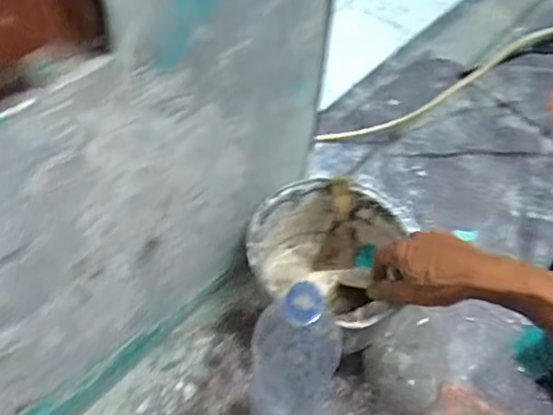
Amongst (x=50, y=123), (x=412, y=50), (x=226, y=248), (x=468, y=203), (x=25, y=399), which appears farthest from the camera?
(x=412, y=50)

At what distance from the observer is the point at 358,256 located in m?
0.862

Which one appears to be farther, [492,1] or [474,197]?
[492,1]

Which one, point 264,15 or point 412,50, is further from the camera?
point 412,50

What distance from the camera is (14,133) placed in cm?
38.6

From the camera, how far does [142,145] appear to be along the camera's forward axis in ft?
1.688

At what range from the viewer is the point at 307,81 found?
2.253 ft

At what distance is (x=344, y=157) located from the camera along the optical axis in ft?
3.293

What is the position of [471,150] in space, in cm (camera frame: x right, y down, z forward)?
(38.6, -11.3, 105.9)

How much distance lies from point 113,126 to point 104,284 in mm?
204

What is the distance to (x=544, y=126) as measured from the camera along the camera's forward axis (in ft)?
3.601

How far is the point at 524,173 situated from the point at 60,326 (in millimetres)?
842

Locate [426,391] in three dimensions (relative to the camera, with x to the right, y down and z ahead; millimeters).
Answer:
(210, 258, 751)

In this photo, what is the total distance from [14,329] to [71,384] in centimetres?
15.9

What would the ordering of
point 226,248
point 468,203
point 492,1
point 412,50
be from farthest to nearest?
1. point 492,1
2. point 412,50
3. point 468,203
4. point 226,248

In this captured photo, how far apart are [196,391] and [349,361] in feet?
0.717

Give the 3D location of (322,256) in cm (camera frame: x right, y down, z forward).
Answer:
(7.6, 7.9, 87.3)

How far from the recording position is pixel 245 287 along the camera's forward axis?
2.689ft

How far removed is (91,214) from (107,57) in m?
0.162

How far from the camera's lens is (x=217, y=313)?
80.8 centimetres

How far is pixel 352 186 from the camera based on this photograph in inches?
30.96

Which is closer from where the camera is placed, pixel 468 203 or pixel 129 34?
pixel 129 34

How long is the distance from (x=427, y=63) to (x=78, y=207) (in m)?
0.935
